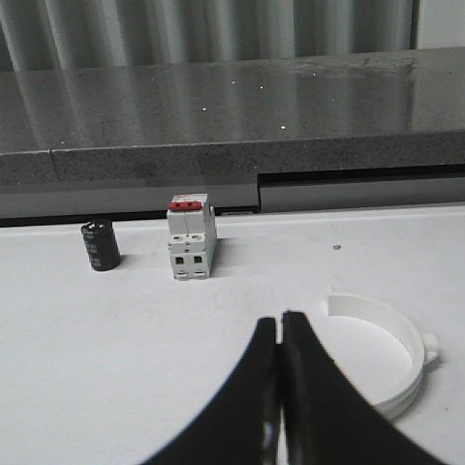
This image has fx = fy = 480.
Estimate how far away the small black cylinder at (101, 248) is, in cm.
49.9
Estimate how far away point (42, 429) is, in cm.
32.2
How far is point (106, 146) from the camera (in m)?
0.538
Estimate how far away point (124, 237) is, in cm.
55.9
